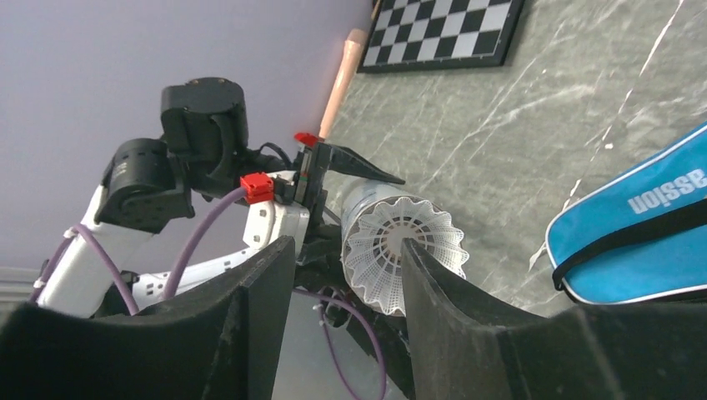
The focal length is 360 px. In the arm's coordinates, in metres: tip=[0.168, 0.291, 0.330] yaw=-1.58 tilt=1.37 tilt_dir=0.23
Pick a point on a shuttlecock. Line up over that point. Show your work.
Shuttlecock: pixel (373, 250)
Spot straight below the gripper: (603, 301)
Offset right in the image ~ -0.028 m
Offset up in the image ~ 0.010 m
Image right, in the arm's axes = (cos(yaw), sin(yaw)) = (cos(-1.58), sin(-1.58)) = (-0.009, -1.000)
Image up, in the arm's axes = (-sin(yaw), cos(yaw)) = (1.000, -0.009)
Move = offset right * image right + offset up * image up = -0.028 * (-0.009, -1.000) + 0.010 * (1.000, -0.009) = (0.010, 0.028) m
Goal = tip + move = (0.168, 0.291) + (0.010, 0.028) = (0.178, 0.319) m
Distance to move = sqrt(0.010**2 + 0.028**2) = 0.030 m
Lined up before moving (within 0.02 m)? 0.030 >= 0.02, so no
